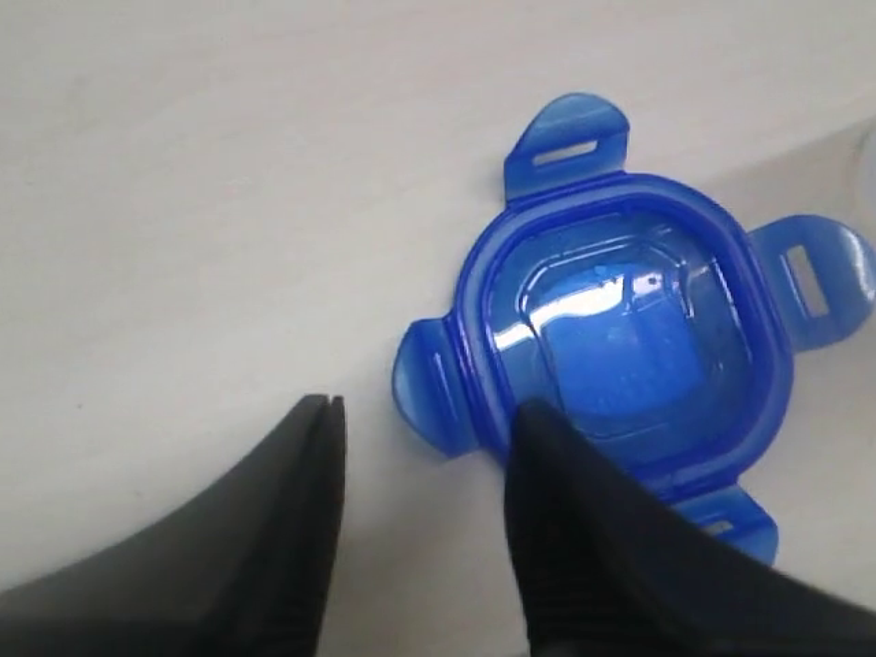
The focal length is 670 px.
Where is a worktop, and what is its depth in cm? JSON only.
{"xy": [207, 163], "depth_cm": 18.8}
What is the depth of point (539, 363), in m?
0.174
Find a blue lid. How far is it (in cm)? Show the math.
Location: (623, 329)
Edges: (469, 256), (791, 382)
Size in the image = sqrt((791 - 469)^2 + (382 - 256)^2) = 346 px
Real size: about 8.7 cm
Distance from the camera = focal length * real size / size in the image = 670 * 8.7 / 346 = 16.8 cm
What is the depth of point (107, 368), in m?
0.175
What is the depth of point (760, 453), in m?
0.169
